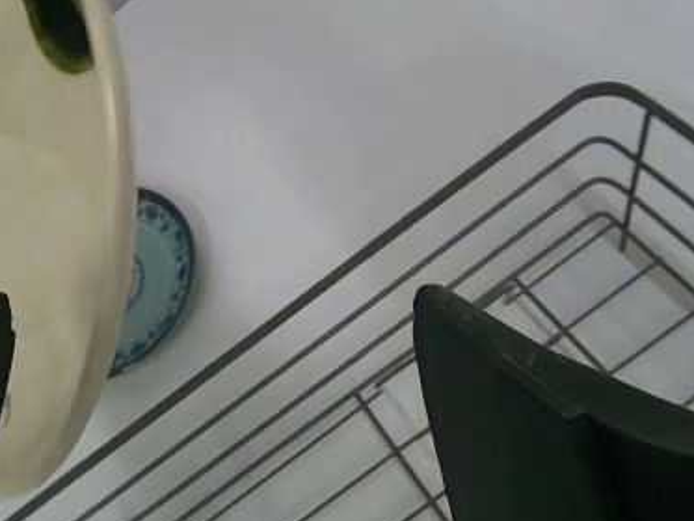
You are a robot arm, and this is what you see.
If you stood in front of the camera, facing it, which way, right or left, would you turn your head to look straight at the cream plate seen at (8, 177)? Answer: right
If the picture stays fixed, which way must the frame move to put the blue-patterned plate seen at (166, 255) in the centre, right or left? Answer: left
